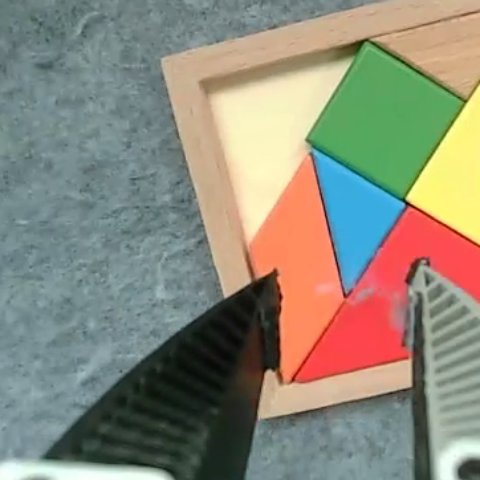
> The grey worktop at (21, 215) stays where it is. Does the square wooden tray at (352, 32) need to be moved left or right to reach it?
left
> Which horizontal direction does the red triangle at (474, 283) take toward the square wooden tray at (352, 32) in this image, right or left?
left
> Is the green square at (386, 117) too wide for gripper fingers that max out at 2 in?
no
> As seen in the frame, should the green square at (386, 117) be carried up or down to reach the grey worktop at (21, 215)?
down
